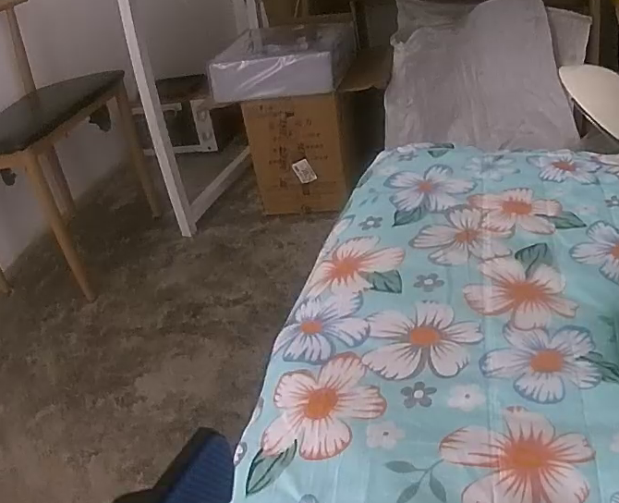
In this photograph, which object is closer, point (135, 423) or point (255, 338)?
point (135, 423)

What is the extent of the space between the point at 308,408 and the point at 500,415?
0.323 feet

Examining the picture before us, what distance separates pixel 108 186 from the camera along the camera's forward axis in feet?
5.825

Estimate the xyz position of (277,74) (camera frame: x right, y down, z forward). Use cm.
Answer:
(-8.2, -38.3, 120.9)

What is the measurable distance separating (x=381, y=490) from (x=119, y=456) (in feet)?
2.633

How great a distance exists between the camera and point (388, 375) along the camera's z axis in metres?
0.297

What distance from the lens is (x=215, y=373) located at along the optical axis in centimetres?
103.0

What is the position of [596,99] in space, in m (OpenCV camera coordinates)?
(0.131, -0.074, 0.237)

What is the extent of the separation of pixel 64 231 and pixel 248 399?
22.88 inches

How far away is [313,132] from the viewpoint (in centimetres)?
128.1

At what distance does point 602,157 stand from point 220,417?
2.416 ft

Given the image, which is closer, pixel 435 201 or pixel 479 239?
pixel 479 239

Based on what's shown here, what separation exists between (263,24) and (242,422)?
1255 millimetres

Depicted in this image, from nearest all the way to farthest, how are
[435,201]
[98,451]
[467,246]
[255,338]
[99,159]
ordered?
[467,246] → [435,201] → [98,451] → [255,338] → [99,159]

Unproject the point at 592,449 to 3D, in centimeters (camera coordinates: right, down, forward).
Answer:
(13.2, 9.6, 23.6)

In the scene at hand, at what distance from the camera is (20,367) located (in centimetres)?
114.0

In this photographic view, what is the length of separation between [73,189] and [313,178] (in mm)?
843

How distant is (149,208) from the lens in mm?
1598

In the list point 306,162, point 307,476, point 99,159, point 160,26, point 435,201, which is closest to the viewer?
point 307,476

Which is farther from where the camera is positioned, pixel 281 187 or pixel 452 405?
pixel 281 187

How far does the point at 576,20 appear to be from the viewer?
49.53 inches

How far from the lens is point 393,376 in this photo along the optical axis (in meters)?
0.296

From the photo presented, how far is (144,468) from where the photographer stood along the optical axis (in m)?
0.882
